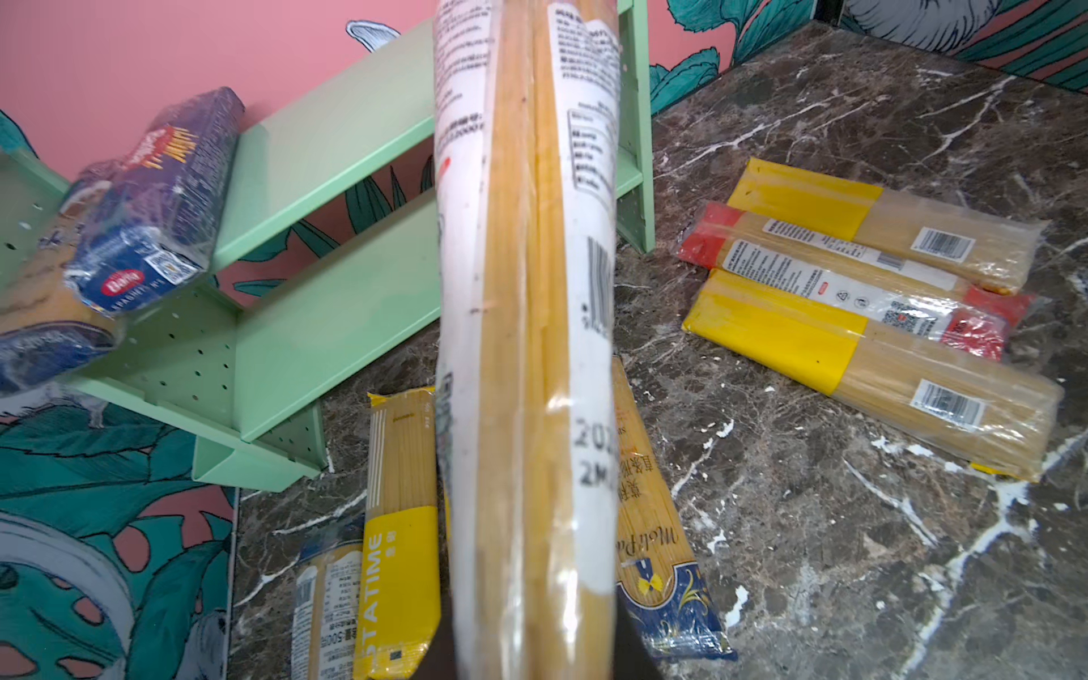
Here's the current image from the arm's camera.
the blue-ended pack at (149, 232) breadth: 8.0 centimeters.
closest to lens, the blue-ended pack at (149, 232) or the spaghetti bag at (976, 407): The blue-ended pack.
